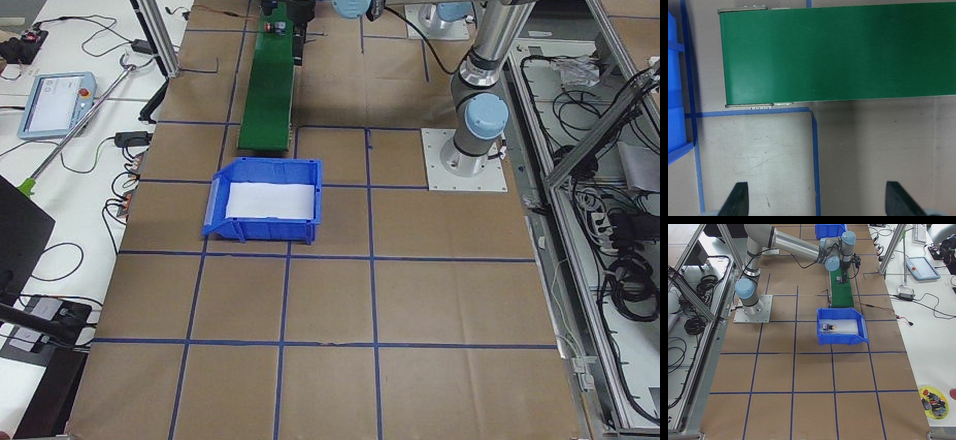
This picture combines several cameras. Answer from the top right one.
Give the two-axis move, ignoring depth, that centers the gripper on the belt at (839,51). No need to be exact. 0.05 metres to the right / 0.12 metres up
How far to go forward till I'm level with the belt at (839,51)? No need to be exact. 0.22 metres
